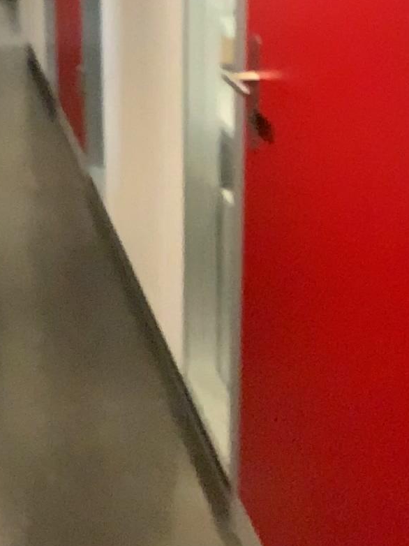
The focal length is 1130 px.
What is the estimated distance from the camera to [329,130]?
1796mm

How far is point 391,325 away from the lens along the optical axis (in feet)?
5.37

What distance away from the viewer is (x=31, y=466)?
9.32ft

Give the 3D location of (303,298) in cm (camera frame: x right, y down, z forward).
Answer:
(17, 4, 202)

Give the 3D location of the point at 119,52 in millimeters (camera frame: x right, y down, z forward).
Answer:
(-268, -692, 3490)

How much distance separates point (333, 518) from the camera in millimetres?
1959

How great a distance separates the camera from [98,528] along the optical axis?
2626 millimetres

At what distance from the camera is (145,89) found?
3231mm

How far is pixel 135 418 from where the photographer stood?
3.04 meters

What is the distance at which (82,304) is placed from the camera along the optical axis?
146 inches

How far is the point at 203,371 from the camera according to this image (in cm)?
300

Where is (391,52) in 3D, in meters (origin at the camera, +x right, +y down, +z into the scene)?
(0.26, -0.30, 1.52)
